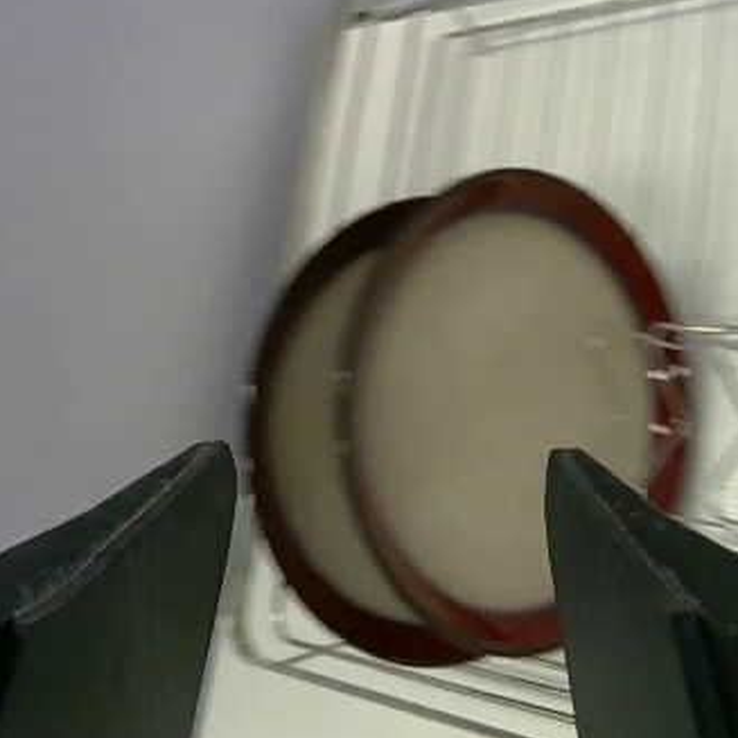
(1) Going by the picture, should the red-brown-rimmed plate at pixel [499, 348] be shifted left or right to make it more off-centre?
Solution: Right.
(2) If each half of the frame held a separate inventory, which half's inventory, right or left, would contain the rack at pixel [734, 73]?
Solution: Right.
